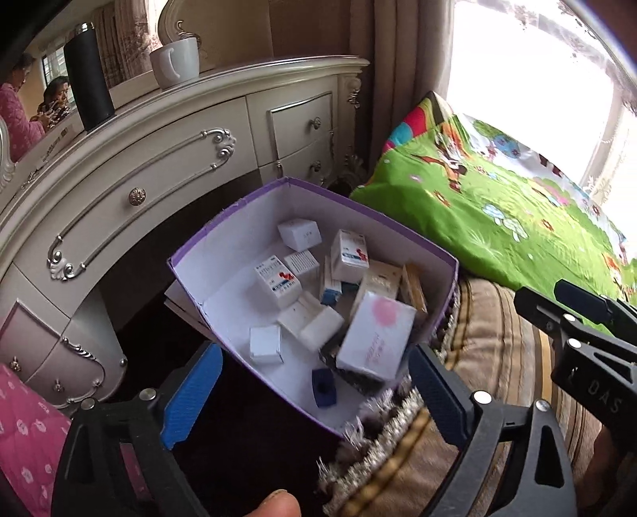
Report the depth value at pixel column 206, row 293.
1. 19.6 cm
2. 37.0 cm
2
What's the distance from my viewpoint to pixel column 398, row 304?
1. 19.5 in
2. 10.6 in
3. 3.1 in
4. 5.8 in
2
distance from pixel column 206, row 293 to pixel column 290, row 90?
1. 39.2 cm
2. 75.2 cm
1
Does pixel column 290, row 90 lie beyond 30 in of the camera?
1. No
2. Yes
1
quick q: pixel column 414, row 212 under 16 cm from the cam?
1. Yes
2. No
2
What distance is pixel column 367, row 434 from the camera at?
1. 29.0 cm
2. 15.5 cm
2
